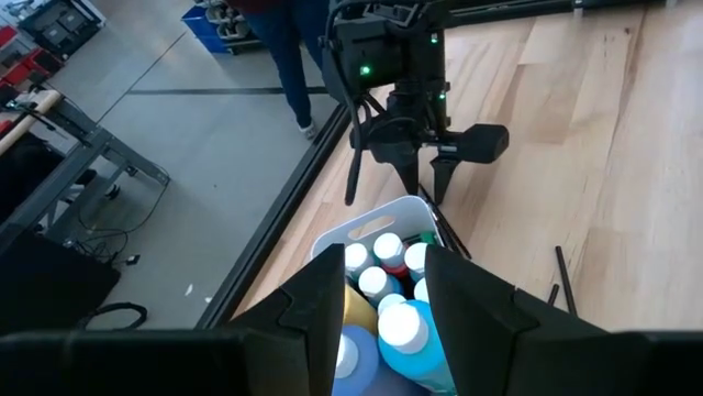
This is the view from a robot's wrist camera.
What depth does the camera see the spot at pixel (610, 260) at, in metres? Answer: ~0.336 m
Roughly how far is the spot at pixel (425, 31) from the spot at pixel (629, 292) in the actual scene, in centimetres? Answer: ~30.4 cm
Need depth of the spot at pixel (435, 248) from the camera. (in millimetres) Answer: ~100 mm
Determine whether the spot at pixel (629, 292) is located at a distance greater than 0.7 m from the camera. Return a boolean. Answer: false
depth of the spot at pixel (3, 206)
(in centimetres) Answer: ~206.1 cm
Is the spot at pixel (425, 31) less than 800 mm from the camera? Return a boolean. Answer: true
